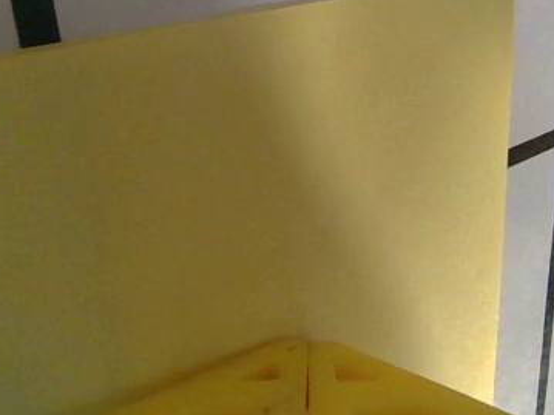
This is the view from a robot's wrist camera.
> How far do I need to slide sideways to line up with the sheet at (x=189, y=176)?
Looks like 14 mm left.
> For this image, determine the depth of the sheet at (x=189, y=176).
The depth is 72 mm.
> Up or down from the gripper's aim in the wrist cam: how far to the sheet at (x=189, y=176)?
Looks like 37 mm up.
